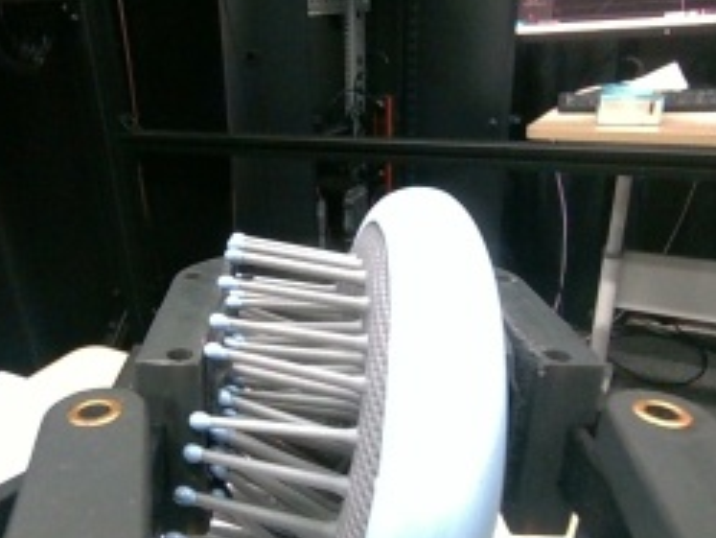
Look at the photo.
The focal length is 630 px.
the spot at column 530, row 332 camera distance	0.09 meters
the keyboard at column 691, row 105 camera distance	1.18 meters
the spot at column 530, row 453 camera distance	0.08 meters
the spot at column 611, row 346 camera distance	1.97 meters
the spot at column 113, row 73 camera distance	1.34 meters
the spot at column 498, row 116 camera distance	1.50 meters
